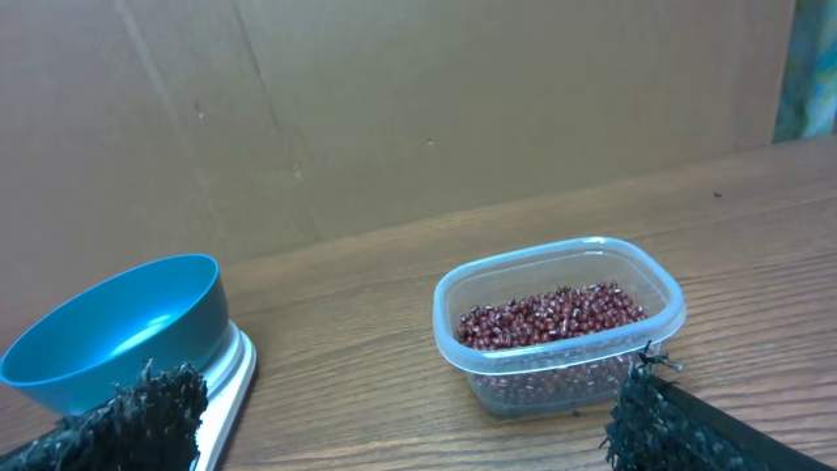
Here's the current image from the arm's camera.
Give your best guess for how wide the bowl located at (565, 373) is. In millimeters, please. ~152 millimeters
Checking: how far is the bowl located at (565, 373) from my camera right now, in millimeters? ~261 millimeters
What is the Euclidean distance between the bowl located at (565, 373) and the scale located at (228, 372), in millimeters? ~275 millimeters
